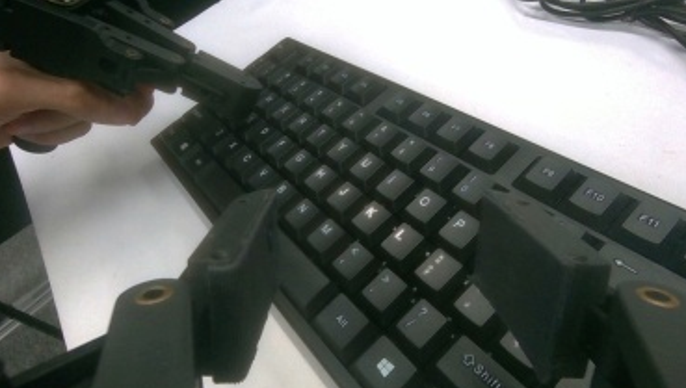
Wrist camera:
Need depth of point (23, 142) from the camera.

Point (23, 142) sits about 23.7 cm away.

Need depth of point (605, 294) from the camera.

Point (605, 294) sits about 6.9 cm away.

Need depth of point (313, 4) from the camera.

Point (313, 4) sits about 37.3 cm away.

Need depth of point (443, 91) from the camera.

Point (443, 91) sits about 24.6 cm away.

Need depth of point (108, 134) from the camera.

Point (108, 134) sits about 33.1 cm away.

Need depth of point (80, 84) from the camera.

Point (80, 84) sits about 20.1 cm away.

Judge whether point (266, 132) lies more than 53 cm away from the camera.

no

